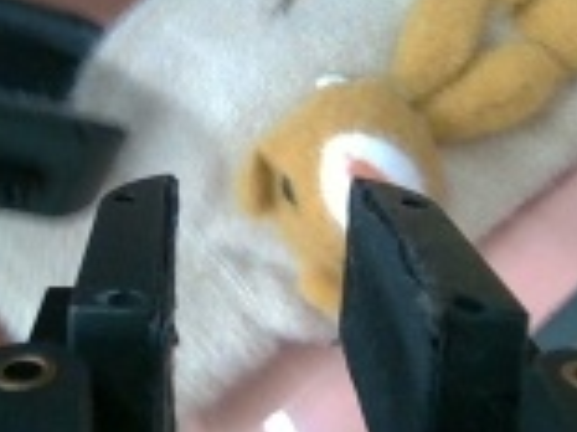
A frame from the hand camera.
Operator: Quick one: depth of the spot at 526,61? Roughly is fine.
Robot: Around 0.18 meters
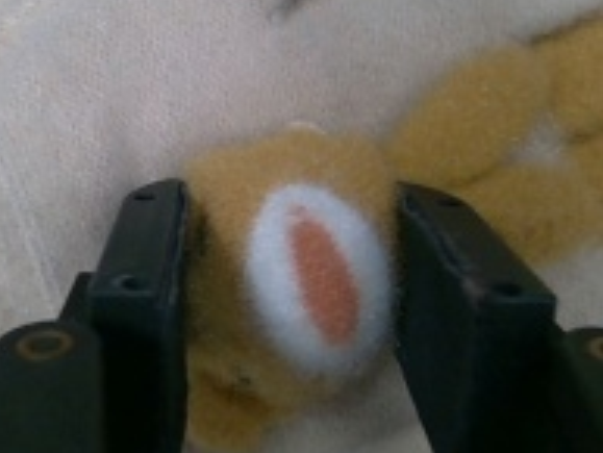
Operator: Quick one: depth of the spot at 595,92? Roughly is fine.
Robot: Around 0.12 meters
